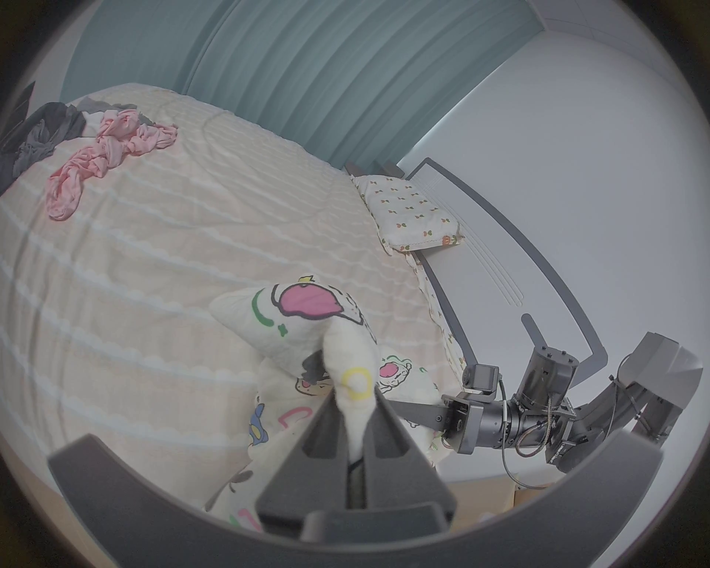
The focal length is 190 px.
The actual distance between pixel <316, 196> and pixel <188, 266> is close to 0.522 metres.
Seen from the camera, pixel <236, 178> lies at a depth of 0.425 metres.
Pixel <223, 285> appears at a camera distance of 0.260 metres.
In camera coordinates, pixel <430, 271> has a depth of 0.922 metres.
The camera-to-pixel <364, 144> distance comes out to 1.330 metres.
